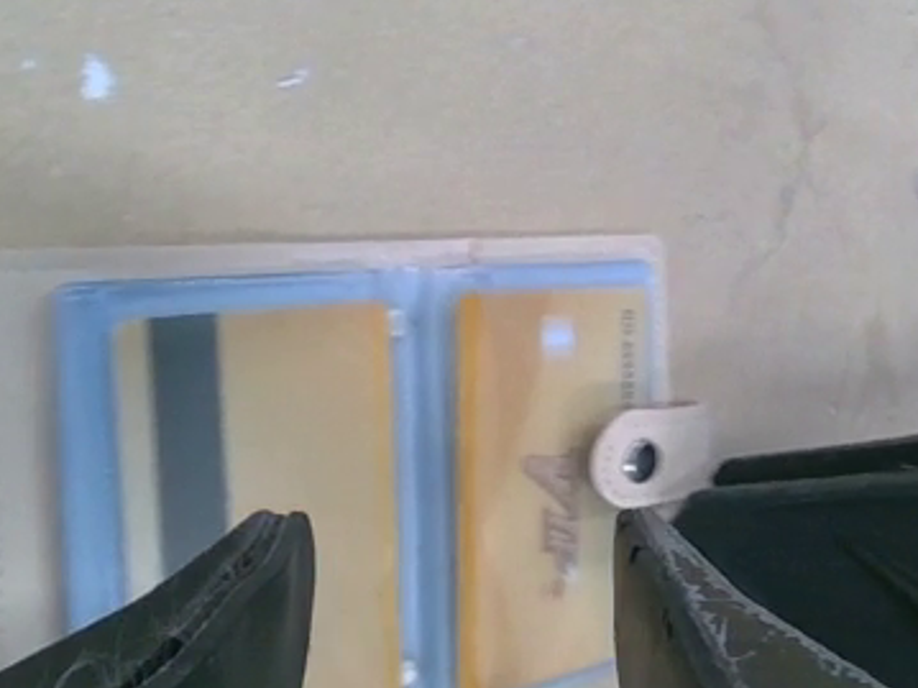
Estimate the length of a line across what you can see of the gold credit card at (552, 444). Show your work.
Real span ≈ 8.5 cm
Endpoints: (552, 292), (552, 679)
Apparent span = 679 - 292 = 387 px
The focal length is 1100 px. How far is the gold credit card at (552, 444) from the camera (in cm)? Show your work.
Distance from the camera = focal length · real span / apparent span = 1100 · 8.5 / 387 = 24.2 cm
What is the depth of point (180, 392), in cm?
18.8
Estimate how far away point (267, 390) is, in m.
0.198
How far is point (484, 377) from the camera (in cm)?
22.6
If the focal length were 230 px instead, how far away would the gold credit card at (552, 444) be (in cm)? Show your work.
Distance from the camera = focal length · real span / apparent span = 230 · 8.5 / 387 = 5.1 cm
